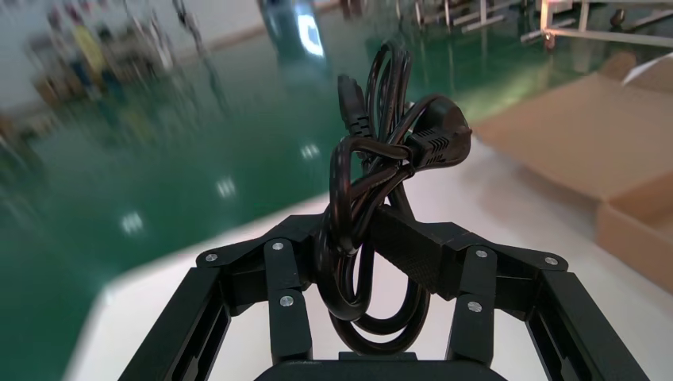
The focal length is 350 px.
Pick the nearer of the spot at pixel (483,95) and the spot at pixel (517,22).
The closer one is the spot at pixel (483,95).

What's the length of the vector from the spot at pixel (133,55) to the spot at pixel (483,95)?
15.5 feet or so.

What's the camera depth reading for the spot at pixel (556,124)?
It's about 1.5 feet away.

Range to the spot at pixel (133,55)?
The spot at pixel (133,55) sits about 15.7 feet away.

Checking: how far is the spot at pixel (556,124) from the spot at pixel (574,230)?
roughly 0.5 feet

